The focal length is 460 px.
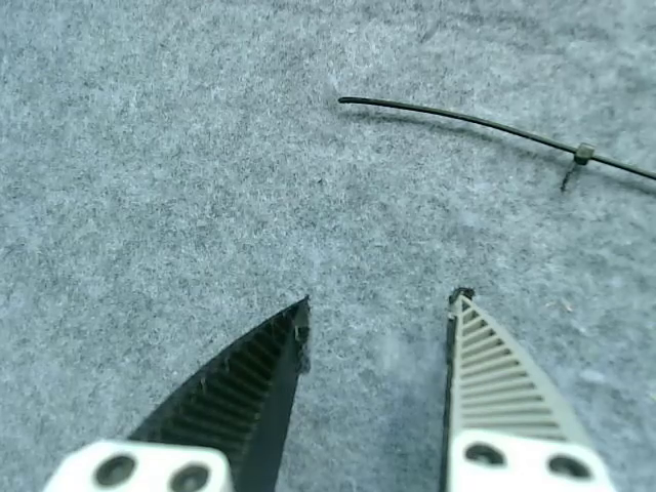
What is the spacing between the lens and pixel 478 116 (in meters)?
0.143

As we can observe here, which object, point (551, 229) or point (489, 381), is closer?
point (489, 381)

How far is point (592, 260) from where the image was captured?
0.126 meters

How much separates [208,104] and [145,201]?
46mm

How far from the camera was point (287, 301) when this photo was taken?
0.157 meters

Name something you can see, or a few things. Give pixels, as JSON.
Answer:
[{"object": "black cable tie", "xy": [492, 125]}]

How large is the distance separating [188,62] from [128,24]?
0.041m

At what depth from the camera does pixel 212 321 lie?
0.166 metres

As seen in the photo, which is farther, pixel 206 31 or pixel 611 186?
pixel 206 31

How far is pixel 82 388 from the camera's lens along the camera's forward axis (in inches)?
7.18

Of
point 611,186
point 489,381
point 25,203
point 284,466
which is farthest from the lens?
point 25,203

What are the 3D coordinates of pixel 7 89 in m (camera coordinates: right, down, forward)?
(-0.156, -0.076, 0.226)

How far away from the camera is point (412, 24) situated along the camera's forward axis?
0.509 feet

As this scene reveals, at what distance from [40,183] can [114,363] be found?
9.2cm

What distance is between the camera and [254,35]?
17.8cm

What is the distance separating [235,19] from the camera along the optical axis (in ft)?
0.601

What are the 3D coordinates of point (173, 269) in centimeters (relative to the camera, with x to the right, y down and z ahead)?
(-5.8, 0.9, 17.6)
